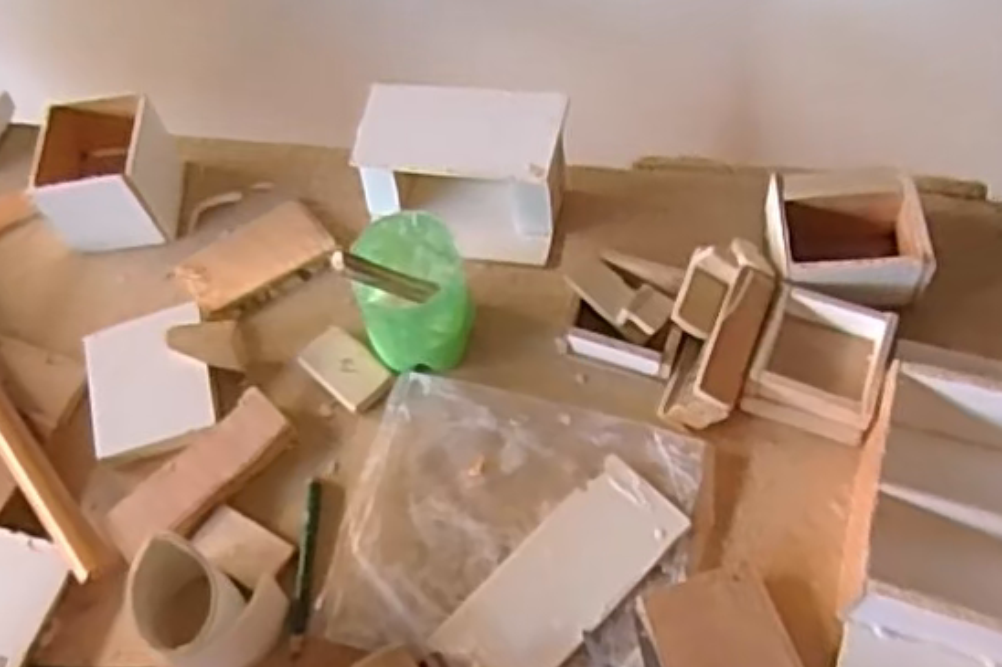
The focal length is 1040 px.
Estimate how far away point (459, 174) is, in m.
0.558
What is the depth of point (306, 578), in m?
0.512
